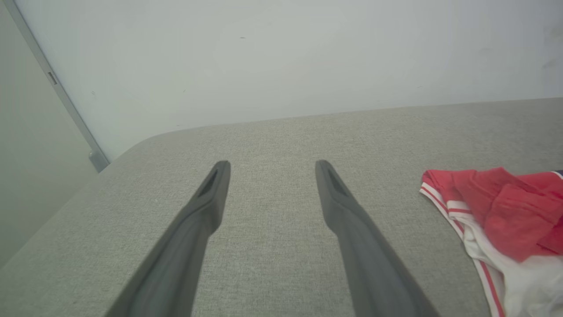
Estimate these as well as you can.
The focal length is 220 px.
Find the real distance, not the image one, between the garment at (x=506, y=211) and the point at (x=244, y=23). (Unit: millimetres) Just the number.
608
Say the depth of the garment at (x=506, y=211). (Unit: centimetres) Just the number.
16.5
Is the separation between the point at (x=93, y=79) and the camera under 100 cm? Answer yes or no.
yes
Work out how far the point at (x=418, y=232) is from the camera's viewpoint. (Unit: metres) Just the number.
0.202
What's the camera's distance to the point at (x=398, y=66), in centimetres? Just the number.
58.7
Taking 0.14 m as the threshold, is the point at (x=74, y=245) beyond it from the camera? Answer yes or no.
yes
